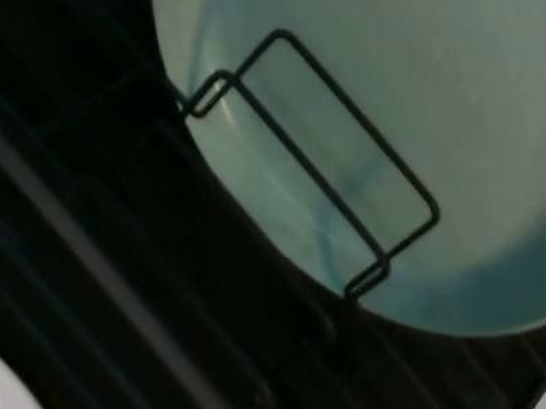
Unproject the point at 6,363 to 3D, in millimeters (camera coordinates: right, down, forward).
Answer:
(-100, 60, 314)

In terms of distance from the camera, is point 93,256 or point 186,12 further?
point 186,12

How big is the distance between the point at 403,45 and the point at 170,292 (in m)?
0.137

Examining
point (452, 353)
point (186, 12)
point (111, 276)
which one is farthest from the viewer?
point (452, 353)

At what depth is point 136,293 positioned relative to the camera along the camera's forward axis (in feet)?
0.726

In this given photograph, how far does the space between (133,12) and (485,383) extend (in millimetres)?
246

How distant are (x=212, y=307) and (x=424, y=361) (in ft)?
0.356

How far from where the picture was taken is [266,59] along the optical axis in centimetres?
32.8

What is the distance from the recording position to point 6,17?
0.366 metres

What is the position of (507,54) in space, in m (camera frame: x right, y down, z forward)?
(0.084, -0.054, 0.297)

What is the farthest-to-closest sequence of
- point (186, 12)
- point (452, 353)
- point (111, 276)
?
point (452, 353) → point (186, 12) → point (111, 276)

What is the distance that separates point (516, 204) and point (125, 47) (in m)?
0.188

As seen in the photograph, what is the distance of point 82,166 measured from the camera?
0.356m

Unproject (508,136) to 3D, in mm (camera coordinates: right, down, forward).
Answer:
(88, -26, 311)

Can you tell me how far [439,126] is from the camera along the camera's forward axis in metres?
0.318

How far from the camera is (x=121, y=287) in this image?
22.0 cm

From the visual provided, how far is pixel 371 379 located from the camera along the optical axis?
0.377 metres

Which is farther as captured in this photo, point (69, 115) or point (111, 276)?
point (69, 115)

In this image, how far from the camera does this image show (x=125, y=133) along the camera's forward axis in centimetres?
36.9

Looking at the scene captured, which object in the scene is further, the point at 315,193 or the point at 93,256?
the point at 315,193

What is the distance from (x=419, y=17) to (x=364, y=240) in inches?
3.59

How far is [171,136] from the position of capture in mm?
375

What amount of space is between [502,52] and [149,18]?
171 mm
